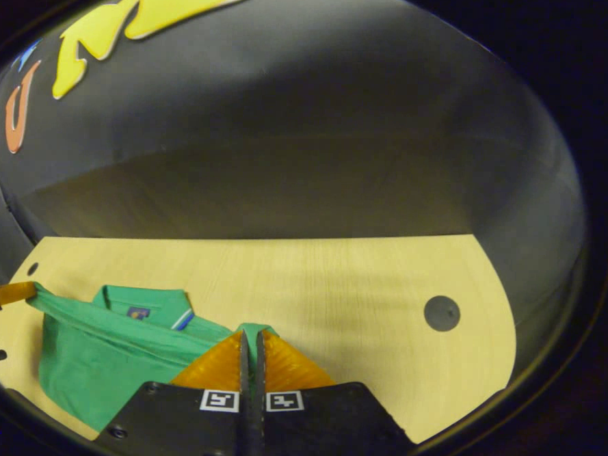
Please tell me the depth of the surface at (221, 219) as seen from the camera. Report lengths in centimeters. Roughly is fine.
about 26 centimeters

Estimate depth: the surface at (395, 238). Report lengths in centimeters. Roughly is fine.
about 30 centimeters

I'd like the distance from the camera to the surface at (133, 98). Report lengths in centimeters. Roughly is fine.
about 13 centimeters

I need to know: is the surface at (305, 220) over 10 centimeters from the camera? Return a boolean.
true

